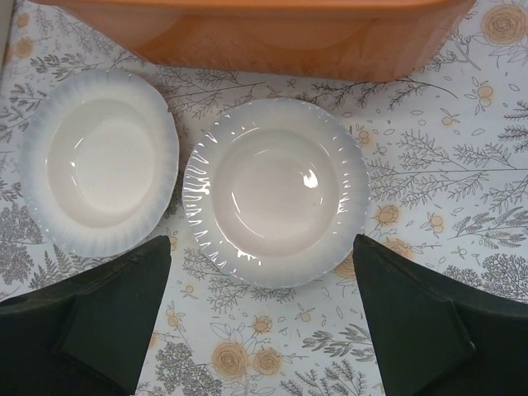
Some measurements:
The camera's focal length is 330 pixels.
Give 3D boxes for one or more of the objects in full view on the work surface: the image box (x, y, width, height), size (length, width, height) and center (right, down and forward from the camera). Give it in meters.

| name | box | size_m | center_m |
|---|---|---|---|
| white bowl | [182, 99, 188, 189] | [0.175, 0.174, 0.037] | [0.011, -0.005, 0.328] |

